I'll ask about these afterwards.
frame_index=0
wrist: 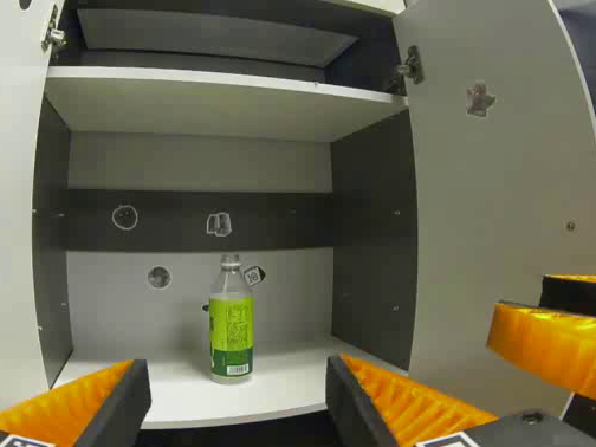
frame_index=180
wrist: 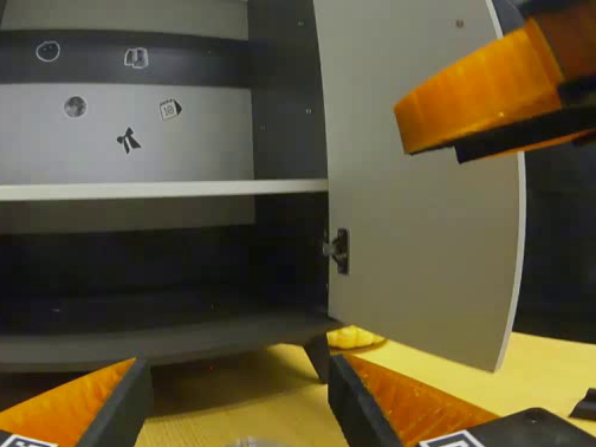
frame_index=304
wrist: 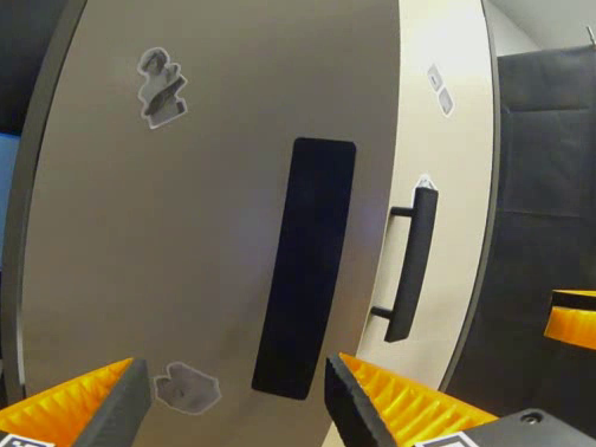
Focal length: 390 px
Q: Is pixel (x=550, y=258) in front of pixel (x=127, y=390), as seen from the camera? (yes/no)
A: No.
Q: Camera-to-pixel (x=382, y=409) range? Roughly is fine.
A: Approx. 11 cm.
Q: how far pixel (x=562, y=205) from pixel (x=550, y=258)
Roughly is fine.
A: Approx. 25 cm.
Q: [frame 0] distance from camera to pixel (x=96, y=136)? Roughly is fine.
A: Approx. 58 cm.
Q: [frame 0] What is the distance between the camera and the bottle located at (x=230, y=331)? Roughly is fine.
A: Approx. 50 cm.
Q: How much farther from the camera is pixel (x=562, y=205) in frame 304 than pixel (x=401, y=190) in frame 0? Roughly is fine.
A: 70 cm.
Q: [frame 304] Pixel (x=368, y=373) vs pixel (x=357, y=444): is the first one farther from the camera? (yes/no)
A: Yes.
